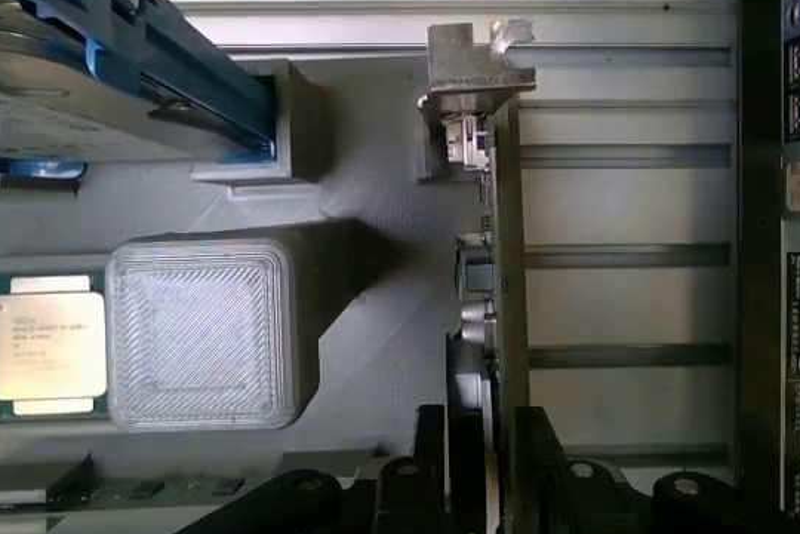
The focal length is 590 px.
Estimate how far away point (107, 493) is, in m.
0.207
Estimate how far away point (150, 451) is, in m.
0.218
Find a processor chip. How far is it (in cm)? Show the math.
Location: (46, 337)
Edge pixels: (48, 294), (48, 399)
Apparent size = 399 - 294 = 105 px
Actual size ~ 3.7 cm
Depth = focal length * actual size / apparent size = 590 * 3.7 / 105 = 20.8 cm
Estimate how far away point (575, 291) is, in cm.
23.1
